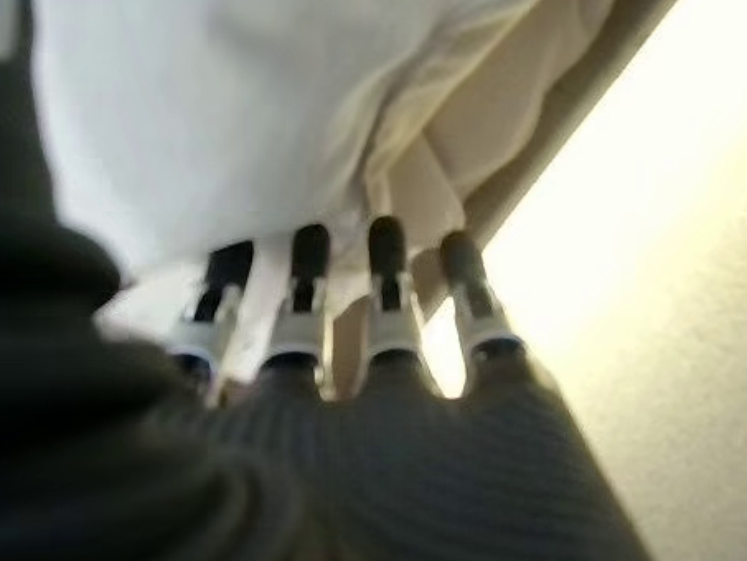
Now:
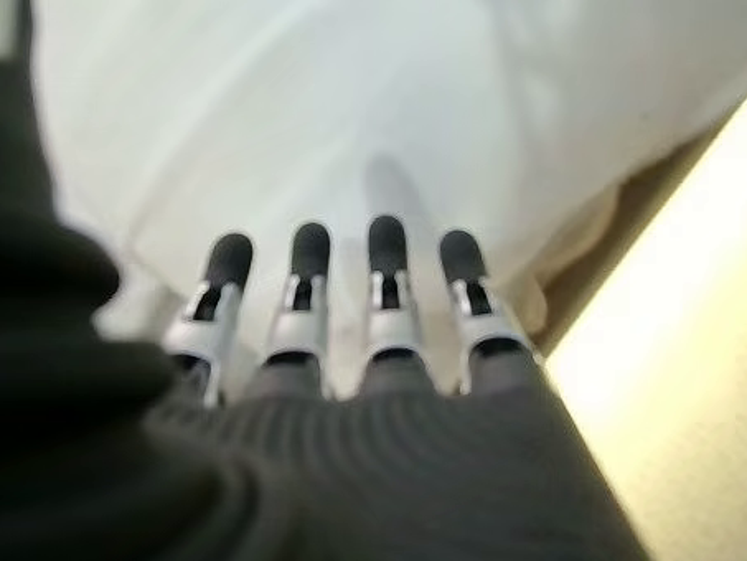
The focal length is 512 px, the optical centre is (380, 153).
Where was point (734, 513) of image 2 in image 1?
[634, 405]
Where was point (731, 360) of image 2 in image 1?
[639, 267]
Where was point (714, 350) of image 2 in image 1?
[625, 258]
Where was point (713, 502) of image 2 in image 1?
[615, 395]
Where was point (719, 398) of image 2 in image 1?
[627, 302]
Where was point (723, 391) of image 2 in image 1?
[630, 296]
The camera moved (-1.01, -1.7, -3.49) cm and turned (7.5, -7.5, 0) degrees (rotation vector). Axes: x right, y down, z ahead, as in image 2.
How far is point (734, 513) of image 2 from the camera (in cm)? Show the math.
Match in image 1: (634, 405)
Lens distortion: too large to triangulate
Depth: about 40.6 cm
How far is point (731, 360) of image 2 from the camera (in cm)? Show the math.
Match in image 1: (639, 267)
Lens distortion: too large to triangulate
Depth: about 43.2 cm
